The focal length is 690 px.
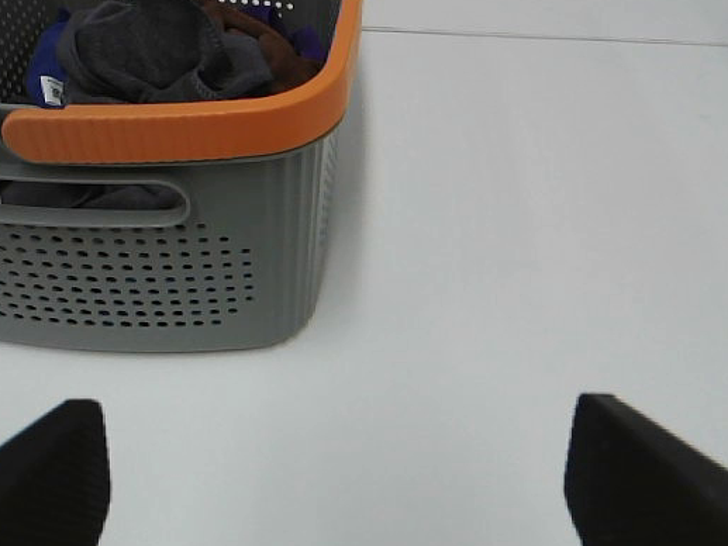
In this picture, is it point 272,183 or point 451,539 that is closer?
point 272,183

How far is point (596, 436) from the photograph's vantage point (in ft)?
0.365

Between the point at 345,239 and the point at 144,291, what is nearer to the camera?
the point at 144,291

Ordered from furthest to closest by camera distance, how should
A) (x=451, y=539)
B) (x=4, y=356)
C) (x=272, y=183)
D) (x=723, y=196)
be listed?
(x=723, y=196) → (x=4, y=356) → (x=451, y=539) → (x=272, y=183)

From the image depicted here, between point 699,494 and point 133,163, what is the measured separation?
0.844 feet

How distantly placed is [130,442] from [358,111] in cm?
35.0

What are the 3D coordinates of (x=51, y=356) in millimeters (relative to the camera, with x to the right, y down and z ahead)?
(-192, 51, 423)

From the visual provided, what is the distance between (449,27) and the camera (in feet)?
2.371

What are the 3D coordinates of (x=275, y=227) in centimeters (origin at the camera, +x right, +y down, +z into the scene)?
(-4.5, -2.3, 34.8)

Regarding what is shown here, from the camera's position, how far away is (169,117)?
0.278 metres

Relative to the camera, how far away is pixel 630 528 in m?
0.102

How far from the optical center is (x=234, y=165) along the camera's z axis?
0.306 meters

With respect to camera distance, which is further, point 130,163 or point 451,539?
point 451,539

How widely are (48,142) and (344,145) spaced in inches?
12.73

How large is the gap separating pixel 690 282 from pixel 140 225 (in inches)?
14.91

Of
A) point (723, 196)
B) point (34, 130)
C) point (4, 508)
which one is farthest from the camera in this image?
point (723, 196)

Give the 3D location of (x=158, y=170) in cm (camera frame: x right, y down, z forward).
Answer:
(-9.0, -4.5, 30.1)

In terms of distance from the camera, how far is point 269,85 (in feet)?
1.520

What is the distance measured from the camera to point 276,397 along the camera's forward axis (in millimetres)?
415

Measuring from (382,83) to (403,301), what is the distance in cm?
26.3

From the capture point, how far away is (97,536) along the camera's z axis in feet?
0.375

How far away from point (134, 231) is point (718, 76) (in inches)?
23.54

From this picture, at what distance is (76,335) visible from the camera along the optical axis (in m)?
0.406
